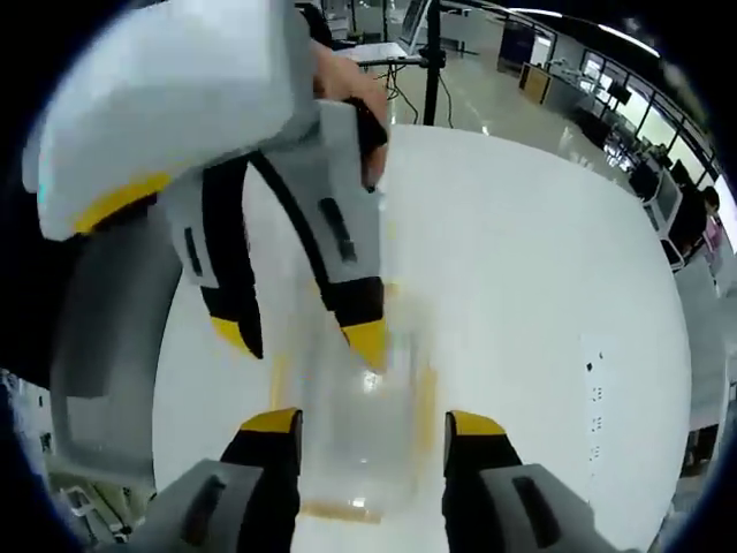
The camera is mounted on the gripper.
Out of the point at x=173, y=273 and the point at x=509, y=176, which one is the farther away?
[A] the point at x=173, y=273
[B] the point at x=509, y=176
Answer: B
Could you figure out which of the point at x=463, y=106 and the point at x=439, y=305 is farther away?
[A] the point at x=463, y=106
[B] the point at x=439, y=305
Answer: A
How far is the point at x=258, y=430 from me, looking through this camera?
[A] 3.2 inches
[B] 4.5 inches
[C] 2.2 inches
[D] 6.4 inches
Answer: A
